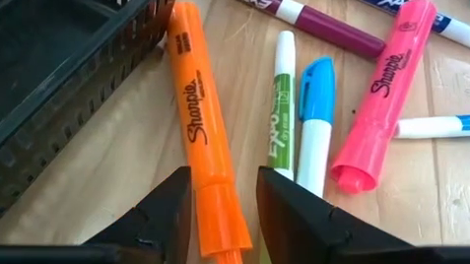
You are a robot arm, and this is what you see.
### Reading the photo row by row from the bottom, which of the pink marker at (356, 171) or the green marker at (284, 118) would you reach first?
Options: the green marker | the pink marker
the pink marker

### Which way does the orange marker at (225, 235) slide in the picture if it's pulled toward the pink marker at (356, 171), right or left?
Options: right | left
right

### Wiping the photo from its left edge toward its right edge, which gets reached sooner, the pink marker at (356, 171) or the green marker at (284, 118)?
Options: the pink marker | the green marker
the green marker

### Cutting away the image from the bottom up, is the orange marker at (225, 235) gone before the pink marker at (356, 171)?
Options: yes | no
yes

